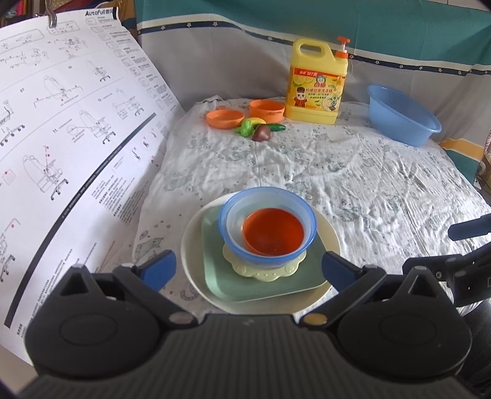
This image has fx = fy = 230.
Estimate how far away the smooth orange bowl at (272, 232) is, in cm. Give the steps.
Real span ≈ 6.6 cm
Edges: (242, 232), (303, 232)
Apparent span = 303 − 242 = 61 px
Depth = focal length × real span ÷ apparent span = 230 × 6.6 ÷ 61 = 24.9 cm
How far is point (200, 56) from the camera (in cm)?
61.3
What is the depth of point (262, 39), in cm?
58.3
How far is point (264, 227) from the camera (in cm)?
24.7
